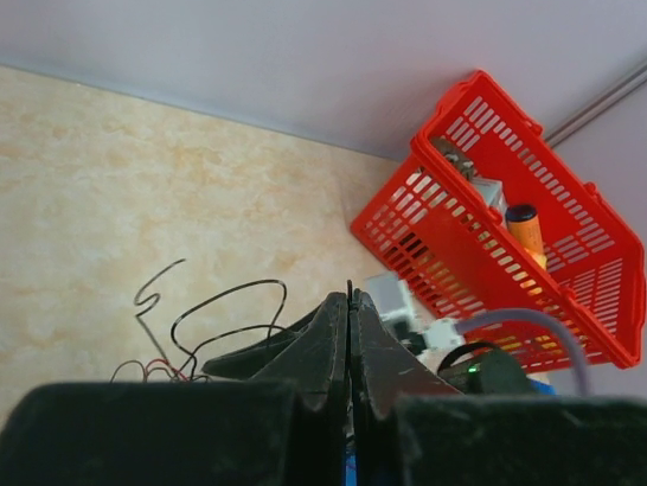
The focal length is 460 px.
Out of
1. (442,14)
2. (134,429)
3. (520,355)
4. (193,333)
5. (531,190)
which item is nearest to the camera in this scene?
(134,429)

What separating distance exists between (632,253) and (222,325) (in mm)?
716

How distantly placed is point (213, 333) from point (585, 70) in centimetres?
79.7

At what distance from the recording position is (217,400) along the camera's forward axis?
34mm

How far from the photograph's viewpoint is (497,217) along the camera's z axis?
0.589m

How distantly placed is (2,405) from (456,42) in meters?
0.752

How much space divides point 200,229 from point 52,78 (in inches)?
11.19

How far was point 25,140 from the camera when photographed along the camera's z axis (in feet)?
1.912

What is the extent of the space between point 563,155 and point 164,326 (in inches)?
34.12

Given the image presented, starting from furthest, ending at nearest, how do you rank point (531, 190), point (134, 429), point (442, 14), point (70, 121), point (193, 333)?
point (531, 190) > point (442, 14) > point (70, 121) > point (193, 333) > point (134, 429)

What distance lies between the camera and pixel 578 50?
2.554 ft

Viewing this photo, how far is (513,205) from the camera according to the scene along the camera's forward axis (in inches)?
34.56

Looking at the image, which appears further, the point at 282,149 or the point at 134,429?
the point at 282,149

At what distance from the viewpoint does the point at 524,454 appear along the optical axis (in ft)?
0.099

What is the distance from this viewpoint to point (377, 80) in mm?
769

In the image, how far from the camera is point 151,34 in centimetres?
62.6

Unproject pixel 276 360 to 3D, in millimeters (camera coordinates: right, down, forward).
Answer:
(-9, 23, 90)

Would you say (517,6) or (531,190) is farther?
(531,190)

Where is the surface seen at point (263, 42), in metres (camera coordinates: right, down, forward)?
(-0.085, -0.288, 0.666)

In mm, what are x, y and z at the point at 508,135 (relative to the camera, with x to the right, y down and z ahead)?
(336, -194, 820)

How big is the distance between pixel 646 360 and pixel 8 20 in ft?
3.588

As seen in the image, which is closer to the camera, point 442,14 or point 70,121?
point 70,121

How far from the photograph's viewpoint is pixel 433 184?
0.621 meters
